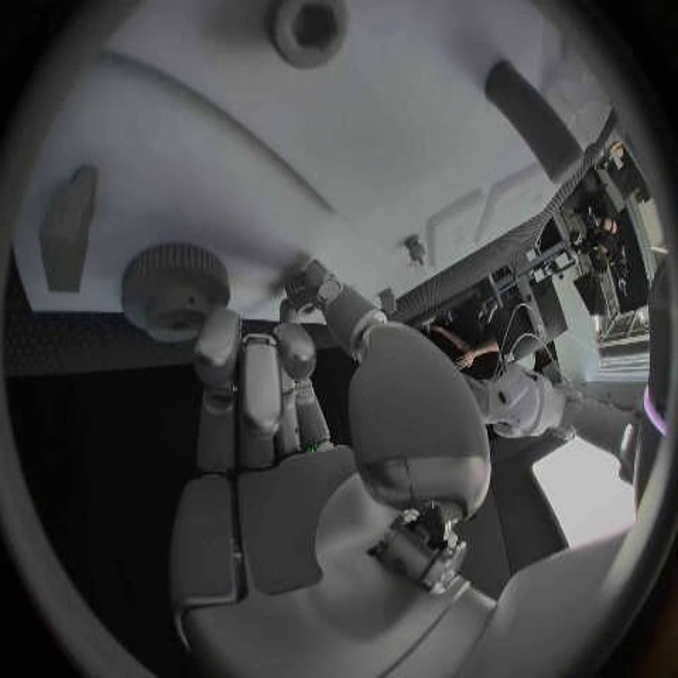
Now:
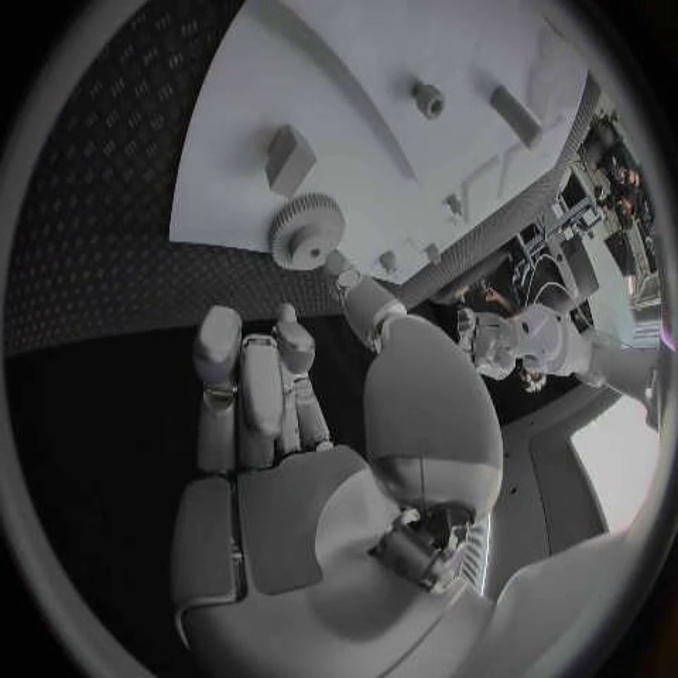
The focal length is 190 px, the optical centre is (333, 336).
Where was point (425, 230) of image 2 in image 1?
[376, 275]
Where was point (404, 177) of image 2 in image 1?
[327, 208]
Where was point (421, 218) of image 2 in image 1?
[367, 262]
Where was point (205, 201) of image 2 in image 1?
out of view
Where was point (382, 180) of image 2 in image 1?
[285, 213]
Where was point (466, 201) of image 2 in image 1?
[432, 243]
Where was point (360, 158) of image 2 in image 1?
[231, 182]
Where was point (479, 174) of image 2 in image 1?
[453, 211]
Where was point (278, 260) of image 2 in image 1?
[148, 326]
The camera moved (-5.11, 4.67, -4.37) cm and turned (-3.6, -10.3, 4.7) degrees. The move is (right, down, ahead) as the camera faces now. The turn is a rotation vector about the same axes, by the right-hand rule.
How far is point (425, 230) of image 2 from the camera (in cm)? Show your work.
Same point in image 1: (376, 275)
Lens distortion: too large to triangulate
Estimated depth: about 22.9 cm
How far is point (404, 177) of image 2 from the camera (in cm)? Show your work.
Same point in image 1: (327, 208)
Lens distortion: too large to triangulate
Estimated depth: about 13.1 cm
